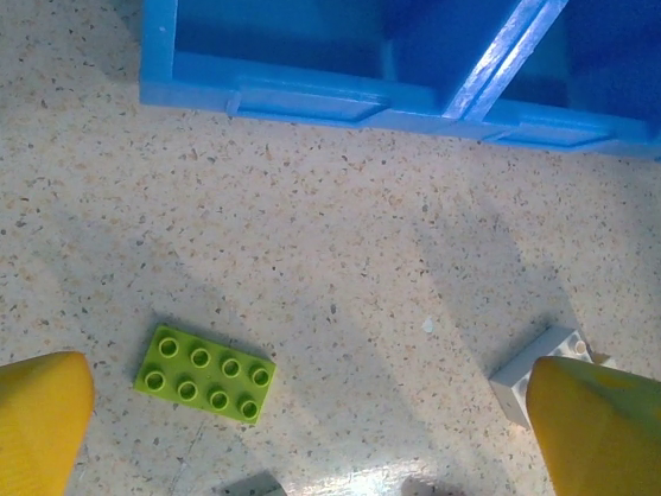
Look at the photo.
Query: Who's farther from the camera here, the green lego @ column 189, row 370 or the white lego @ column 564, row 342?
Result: the white lego
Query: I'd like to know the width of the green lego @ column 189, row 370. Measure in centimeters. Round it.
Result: approx. 3 cm
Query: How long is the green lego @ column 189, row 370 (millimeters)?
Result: approx. 62 mm
